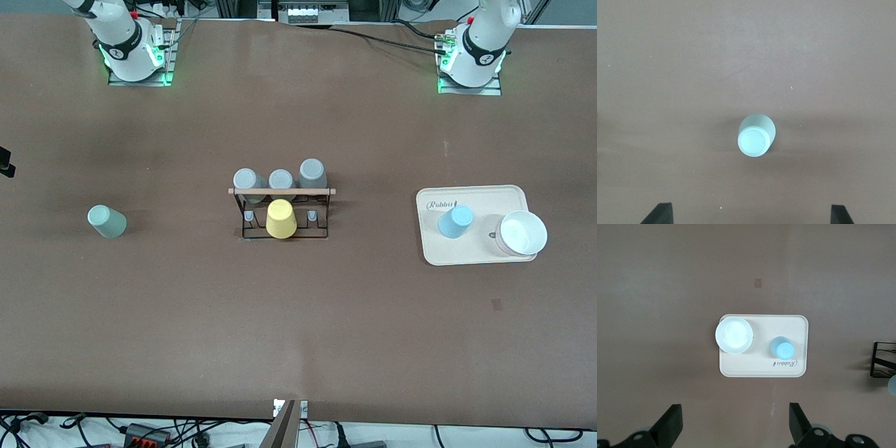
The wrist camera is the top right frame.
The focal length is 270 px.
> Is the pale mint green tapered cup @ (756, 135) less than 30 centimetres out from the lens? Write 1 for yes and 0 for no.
0
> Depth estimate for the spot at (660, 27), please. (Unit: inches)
Somewhere near 21.4 inches.
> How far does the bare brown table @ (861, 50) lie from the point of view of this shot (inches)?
I'd estimate 19.8 inches.
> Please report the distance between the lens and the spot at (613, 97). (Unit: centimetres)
Looks like 57.7 centimetres.
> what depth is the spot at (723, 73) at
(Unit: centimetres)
Around 54.2 centimetres.
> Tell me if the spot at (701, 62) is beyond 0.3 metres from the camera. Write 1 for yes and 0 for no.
1
